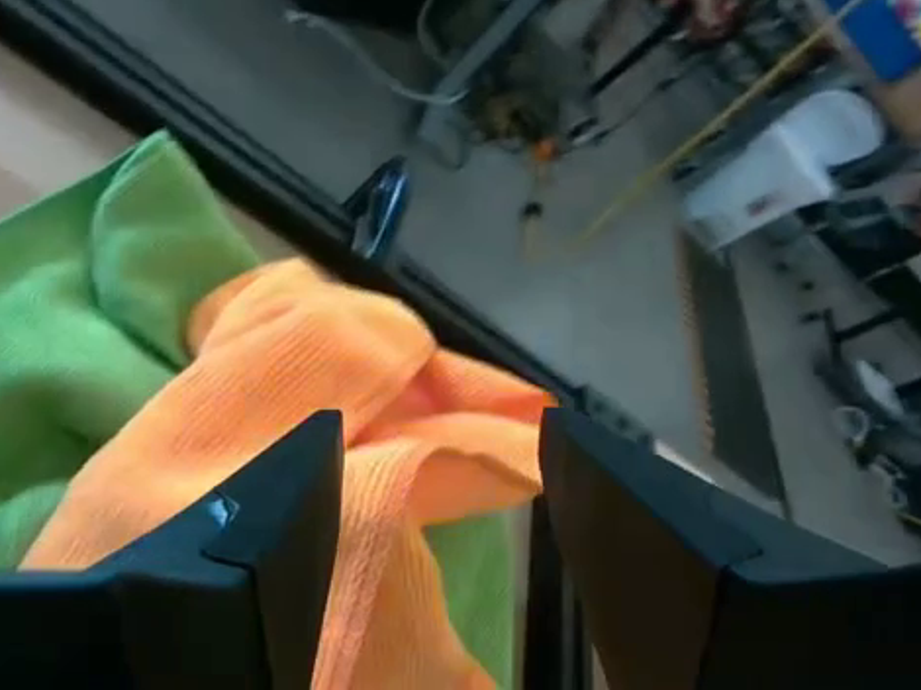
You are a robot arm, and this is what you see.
the green towel located at <20, 347> camera depth (centimetres) = 18.5
lateral gap to the green towel located at <20, 347> (centimetres; count right as positive) = -12.1
fingertip distance (the orange towel located at <308, 345>) (centimetres) = 8.6
